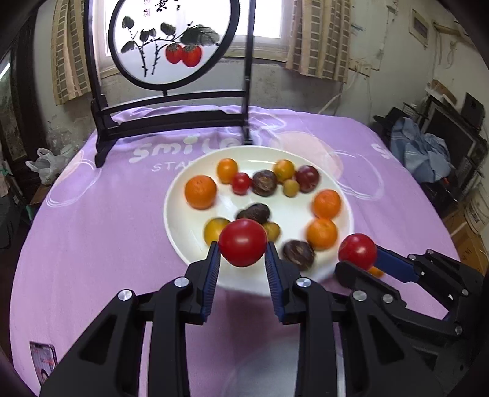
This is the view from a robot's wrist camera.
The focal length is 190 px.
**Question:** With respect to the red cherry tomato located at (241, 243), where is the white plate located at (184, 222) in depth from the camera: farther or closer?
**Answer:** Farther.

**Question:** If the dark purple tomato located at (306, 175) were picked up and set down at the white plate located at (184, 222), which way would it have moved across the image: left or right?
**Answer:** Left.

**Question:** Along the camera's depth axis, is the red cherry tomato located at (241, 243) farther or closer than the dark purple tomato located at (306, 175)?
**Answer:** Closer.

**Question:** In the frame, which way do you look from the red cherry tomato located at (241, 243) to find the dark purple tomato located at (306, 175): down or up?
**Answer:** Up.

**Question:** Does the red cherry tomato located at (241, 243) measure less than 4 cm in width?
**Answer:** Yes.

